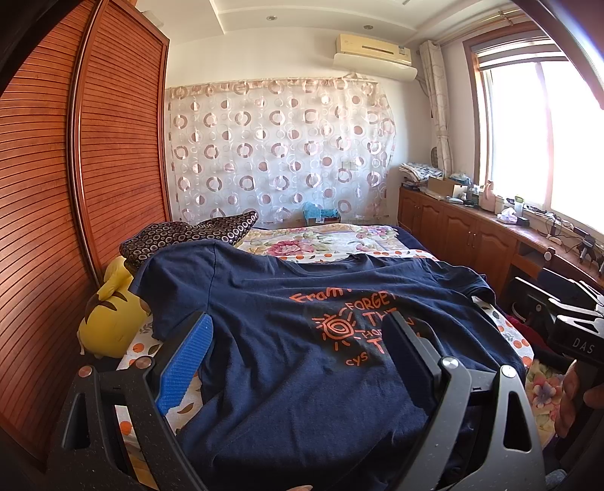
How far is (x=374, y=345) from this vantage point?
0.299 m

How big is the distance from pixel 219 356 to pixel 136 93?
121.6 cm

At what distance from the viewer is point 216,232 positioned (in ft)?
1.552

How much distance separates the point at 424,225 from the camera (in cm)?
188.0

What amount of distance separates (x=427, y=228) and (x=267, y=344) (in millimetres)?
1979

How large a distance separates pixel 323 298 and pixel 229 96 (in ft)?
7.128

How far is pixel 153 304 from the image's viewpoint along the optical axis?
0.337m

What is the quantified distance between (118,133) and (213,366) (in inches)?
39.69

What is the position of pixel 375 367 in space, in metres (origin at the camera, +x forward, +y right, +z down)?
(0.264, 0.101, 0.141)

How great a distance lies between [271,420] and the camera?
0.651 ft

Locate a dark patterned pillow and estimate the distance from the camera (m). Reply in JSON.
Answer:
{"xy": [188, 234], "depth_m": 0.441}

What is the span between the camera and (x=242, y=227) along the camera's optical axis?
53.5 cm

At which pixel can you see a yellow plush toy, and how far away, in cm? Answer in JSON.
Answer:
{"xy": [109, 325], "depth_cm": 45.0}

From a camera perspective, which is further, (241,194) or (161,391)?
(241,194)

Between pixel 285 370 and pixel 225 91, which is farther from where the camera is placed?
pixel 225 91

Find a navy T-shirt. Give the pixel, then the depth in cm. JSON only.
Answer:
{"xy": [287, 340], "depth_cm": 31.9}

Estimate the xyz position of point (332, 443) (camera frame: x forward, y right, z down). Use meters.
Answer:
(0.175, 0.035, 0.184)

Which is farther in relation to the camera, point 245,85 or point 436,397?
point 245,85

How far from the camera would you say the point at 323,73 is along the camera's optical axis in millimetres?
1735

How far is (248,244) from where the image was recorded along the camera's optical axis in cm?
131.9

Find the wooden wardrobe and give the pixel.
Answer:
[75,189]
